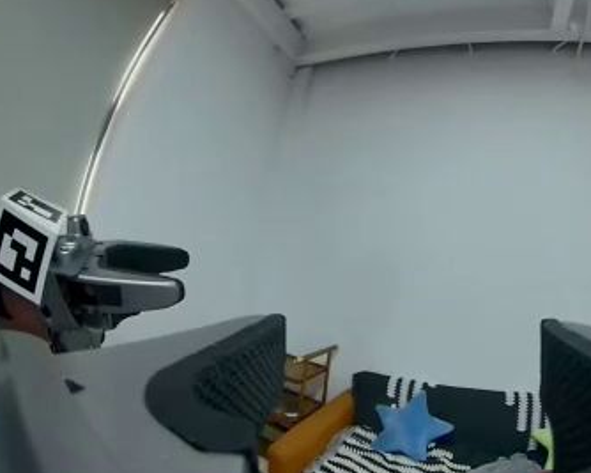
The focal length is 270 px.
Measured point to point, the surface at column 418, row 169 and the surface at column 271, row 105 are 4.5ft apart.
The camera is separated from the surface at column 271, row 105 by 7.1ft.
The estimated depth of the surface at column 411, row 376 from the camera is 4.4ft.
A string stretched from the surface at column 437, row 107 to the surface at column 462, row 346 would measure 5.0ft.
